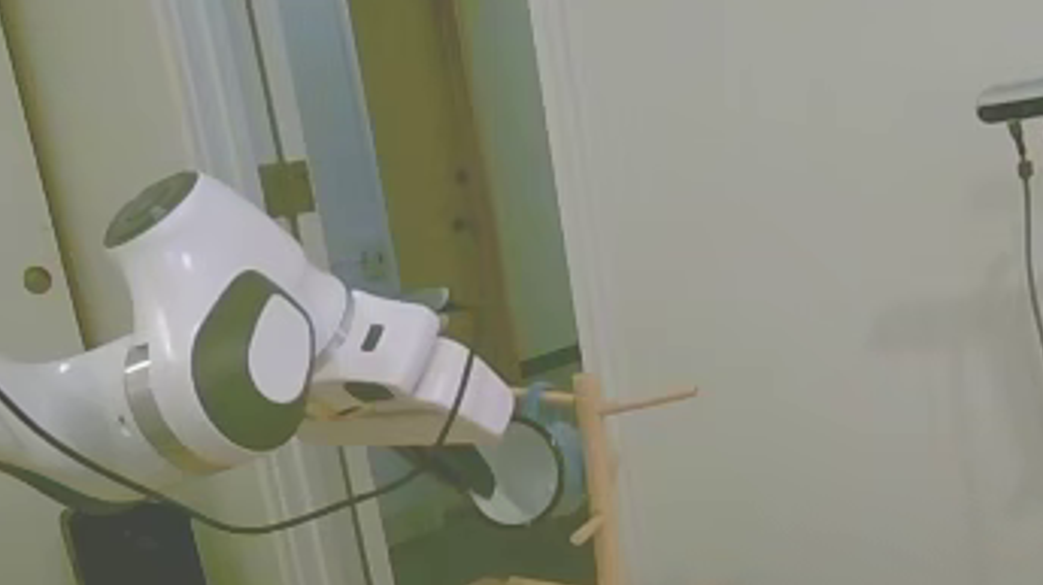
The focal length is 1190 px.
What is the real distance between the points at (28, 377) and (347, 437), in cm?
24.4
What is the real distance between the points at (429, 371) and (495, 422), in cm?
5.9
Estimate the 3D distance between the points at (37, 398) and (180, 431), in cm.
9.6
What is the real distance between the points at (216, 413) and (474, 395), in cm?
18.5
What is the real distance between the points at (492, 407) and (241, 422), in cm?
18.8
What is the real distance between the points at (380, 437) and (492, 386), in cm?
11.7
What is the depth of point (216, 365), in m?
0.66
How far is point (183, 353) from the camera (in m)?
0.66
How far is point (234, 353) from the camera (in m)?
0.66
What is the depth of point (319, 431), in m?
0.90
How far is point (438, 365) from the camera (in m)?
0.79
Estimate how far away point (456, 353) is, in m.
0.79
